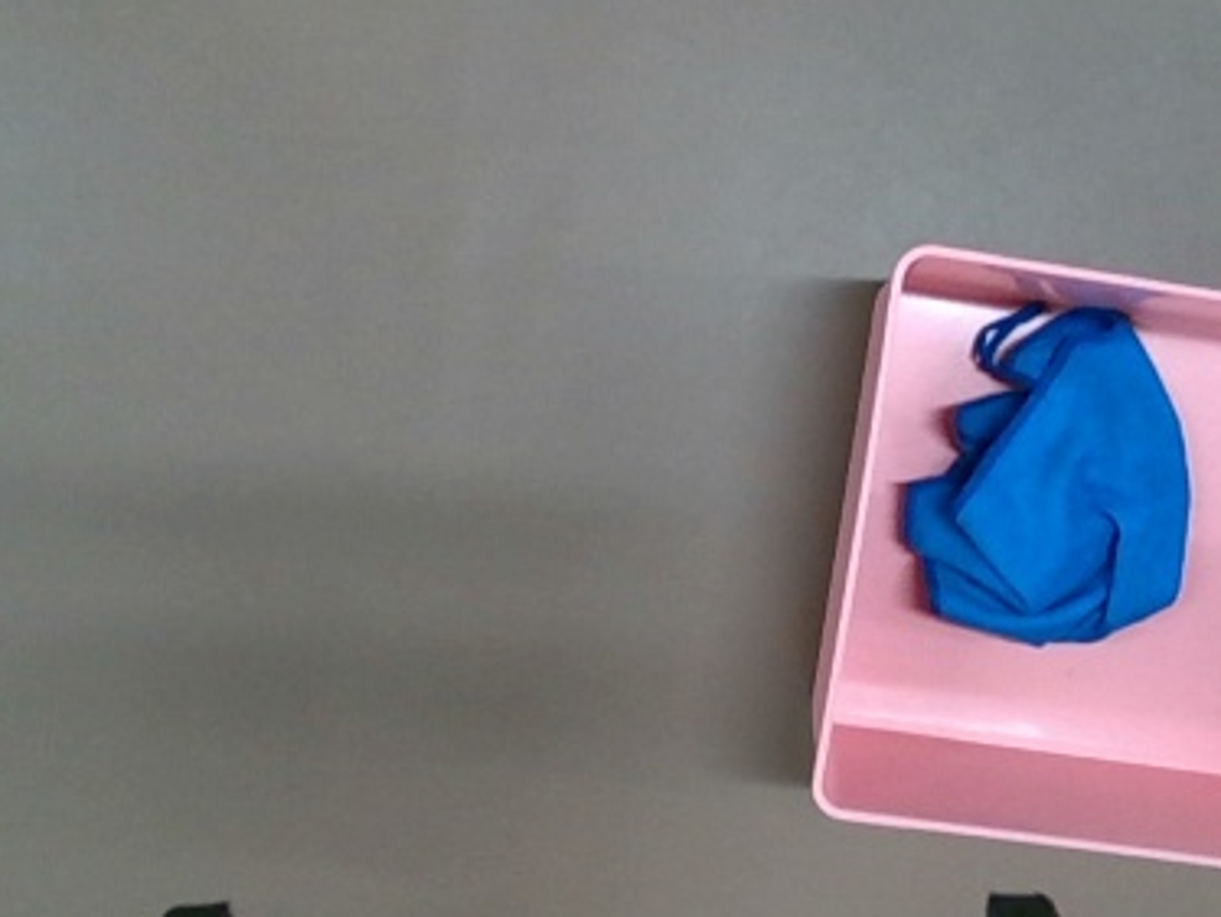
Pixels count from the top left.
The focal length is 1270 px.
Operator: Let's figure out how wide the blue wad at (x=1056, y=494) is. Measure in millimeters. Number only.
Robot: 122
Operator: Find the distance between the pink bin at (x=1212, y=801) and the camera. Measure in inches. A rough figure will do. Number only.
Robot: 24
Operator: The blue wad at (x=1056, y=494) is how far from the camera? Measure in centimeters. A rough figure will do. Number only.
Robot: 58
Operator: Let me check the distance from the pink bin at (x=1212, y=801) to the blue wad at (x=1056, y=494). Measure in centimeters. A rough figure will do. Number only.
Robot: 17
